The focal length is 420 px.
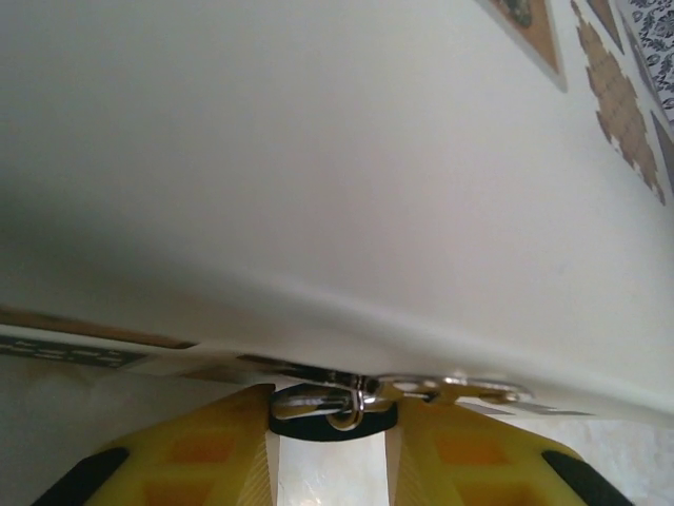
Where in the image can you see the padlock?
[332, 413]

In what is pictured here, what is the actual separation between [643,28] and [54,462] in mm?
704

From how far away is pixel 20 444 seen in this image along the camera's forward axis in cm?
8.0

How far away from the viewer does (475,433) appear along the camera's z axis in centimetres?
7.1

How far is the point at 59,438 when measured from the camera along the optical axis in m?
0.084

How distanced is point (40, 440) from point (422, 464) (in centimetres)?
7.5

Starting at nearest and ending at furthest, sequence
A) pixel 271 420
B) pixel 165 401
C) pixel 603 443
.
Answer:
pixel 271 420, pixel 165 401, pixel 603 443

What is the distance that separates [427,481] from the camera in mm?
58

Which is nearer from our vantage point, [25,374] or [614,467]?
[25,374]

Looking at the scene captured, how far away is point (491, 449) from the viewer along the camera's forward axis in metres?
0.068

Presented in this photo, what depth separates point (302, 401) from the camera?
7.6cm

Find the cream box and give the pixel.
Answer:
[337, 190]

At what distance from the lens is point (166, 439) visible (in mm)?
68

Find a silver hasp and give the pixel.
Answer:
(464, 386)

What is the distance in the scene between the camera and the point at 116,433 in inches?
3.57

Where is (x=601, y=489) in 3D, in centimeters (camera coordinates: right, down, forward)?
(3.7, 3.1, 5.5)

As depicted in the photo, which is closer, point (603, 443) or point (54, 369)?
point (54, 369)

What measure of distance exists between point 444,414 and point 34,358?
82mm

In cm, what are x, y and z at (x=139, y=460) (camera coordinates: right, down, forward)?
(-2.8, 3.0, 6.1)
